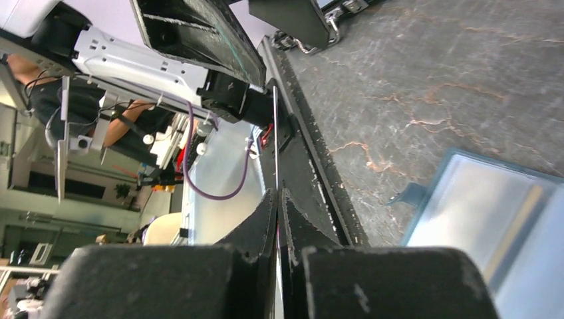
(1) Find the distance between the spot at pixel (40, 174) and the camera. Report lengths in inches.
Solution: Around 215 inches.
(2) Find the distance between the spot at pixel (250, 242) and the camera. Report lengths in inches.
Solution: Around 3 inches.
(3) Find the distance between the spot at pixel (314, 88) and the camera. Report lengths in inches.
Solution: Around 19 inches.
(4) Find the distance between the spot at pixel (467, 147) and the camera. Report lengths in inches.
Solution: Around 9 inches.
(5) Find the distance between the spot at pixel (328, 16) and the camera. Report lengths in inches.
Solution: Around 17 inches.
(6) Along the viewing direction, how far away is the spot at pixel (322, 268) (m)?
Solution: It's 0.03 metres away.
